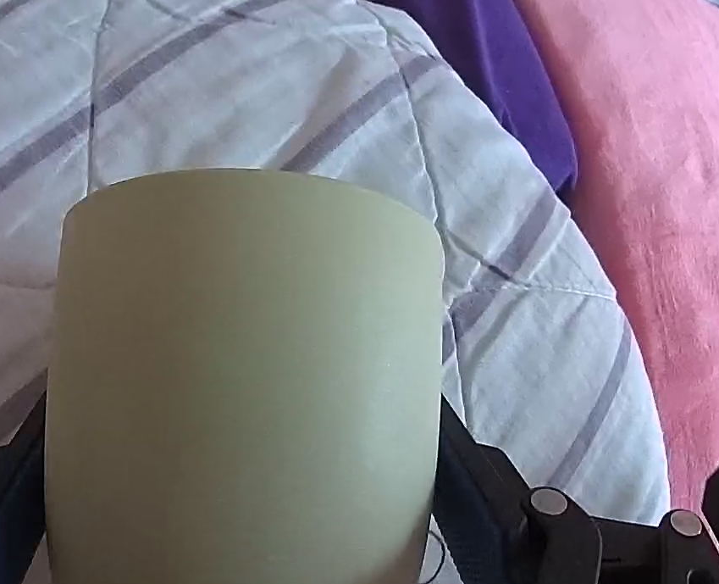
Question: Length of the straight line joining the pale green cup at (246, 465) and the striped white-and-lavender quilt at (164, 82)? Measure in inches. A rough figure will do. Just the number.
Answer: 5

Question: How far off is the pale green cup at (246, 465) from whoever took this picture? Measure in inches. A rough figure will do. Just the number.
Answer: 3

Question: Distance of the point at (229, 281) relative to the point at (172, 70)? Measure in inches. A rough figure will do. Just the number.
Answer: 5

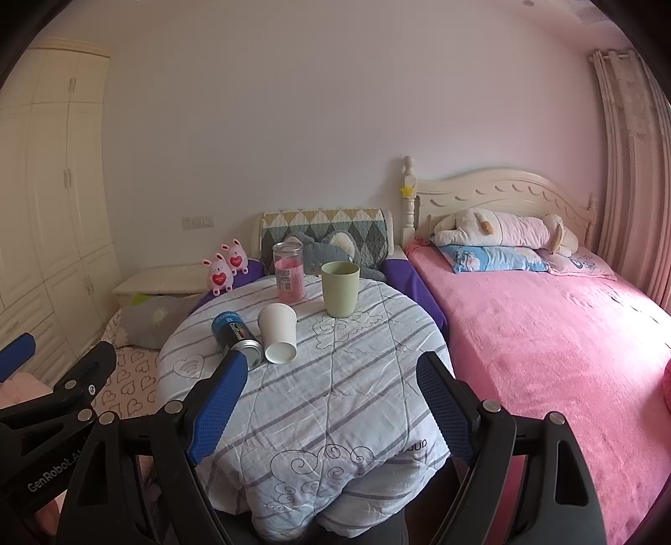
Question: Length of the straight line joining the can at (236, 336) and the white cup at (278, 333)? Measure in inches. A rough figure will do. Just the number.
Answer: 3

Question: How far off is the quilt-covered table at (336, 377) from whoever took this picture? Measure in inches. A rough figure will do. Just the number.
Answer: 15

Question: Distance of the point at (406, 412) relative to the quilt-covered table at (336, 377)? Measure in inches. A rough figure will do. Just the number.
Answer: 5

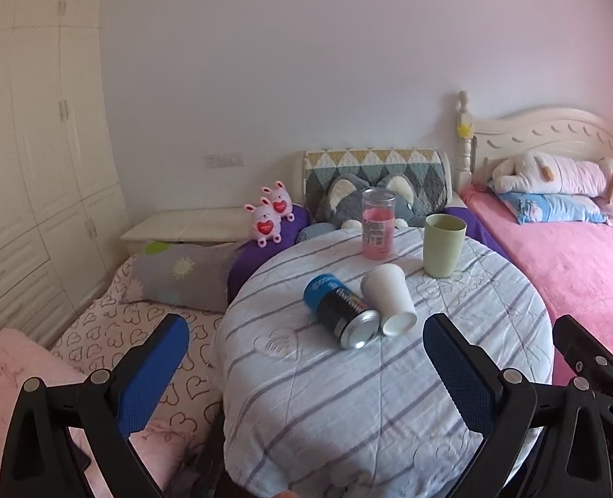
Question: Length of the straight line joining the green cup at (443, 245) and the round table at (357, 392)? Measure in inches. A rough figure will do. Just the number.
Answer: 12

Question: How far off is the white paper cup at (389, 300) from whoever took this picture? Measure in inches. A rough figure will do. Just the number.
Answer: 15

Question: Distance of the white paper cup at (389, 300) relative to the point at (460, 61)? Measure in inches. A rough figure will do. Just the number.
Answer: 54

